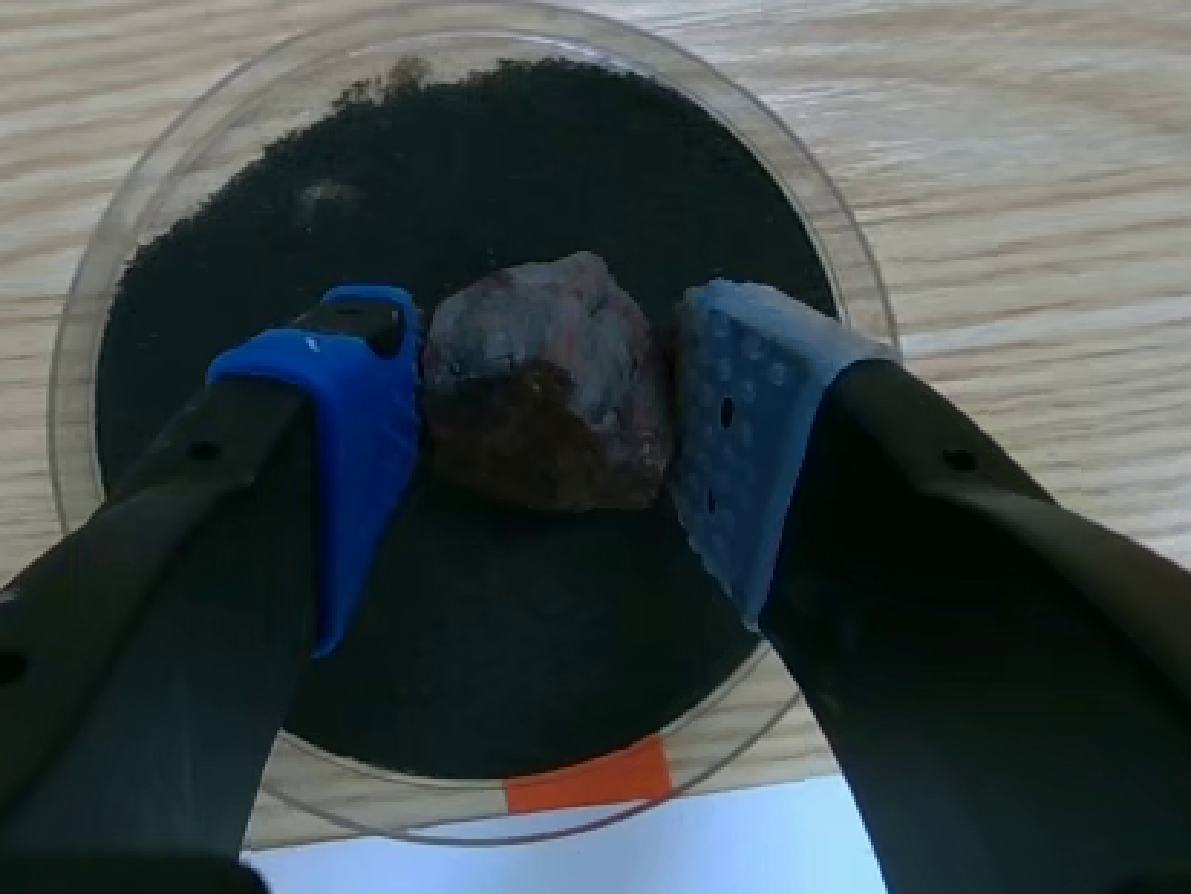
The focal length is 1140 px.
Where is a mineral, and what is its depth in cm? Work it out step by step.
Location: (532, 379)
Endpoints: (547, 263), (547, 509)
Span in pixels = 509 − 263 = 246 px
Actual span ≈ 3.0 cm
Distance = focal length × actual span / span in pixels = 1140 × 3.0 / 246 = 13.9 cm
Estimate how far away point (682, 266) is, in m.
0.130
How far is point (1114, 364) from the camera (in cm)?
13.6
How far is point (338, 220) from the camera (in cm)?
13.0
